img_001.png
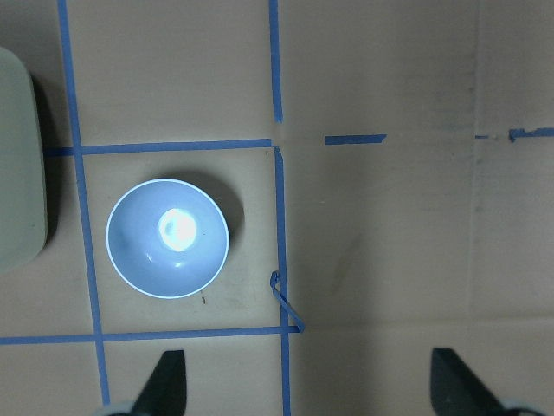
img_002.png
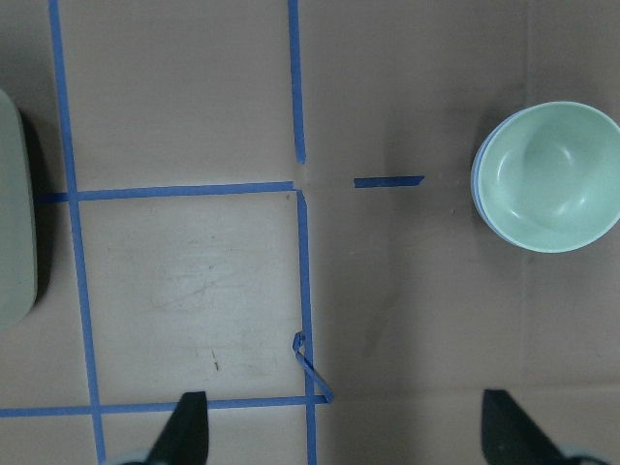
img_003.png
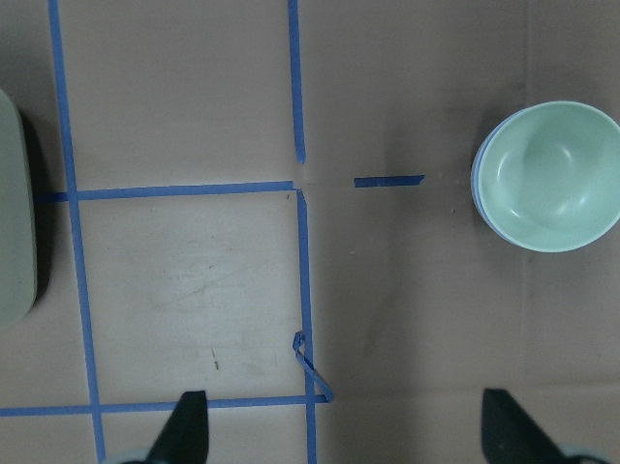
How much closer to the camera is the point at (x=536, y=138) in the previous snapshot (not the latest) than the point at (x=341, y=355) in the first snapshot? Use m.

0.072 m

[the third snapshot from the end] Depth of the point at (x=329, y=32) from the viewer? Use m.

0.462 m

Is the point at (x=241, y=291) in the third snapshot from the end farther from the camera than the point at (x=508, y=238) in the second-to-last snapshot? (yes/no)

yes

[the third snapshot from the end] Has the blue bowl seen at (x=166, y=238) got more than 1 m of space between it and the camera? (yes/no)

no

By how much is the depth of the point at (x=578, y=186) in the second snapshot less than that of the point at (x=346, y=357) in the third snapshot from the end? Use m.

0.071 m

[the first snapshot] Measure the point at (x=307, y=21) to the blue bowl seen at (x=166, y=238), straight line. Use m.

0.308 m

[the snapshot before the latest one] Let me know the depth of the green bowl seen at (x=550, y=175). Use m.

0.463 m

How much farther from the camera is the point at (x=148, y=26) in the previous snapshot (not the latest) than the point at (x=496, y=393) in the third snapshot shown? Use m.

0.312 m

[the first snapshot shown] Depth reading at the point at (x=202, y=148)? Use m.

0.481 m

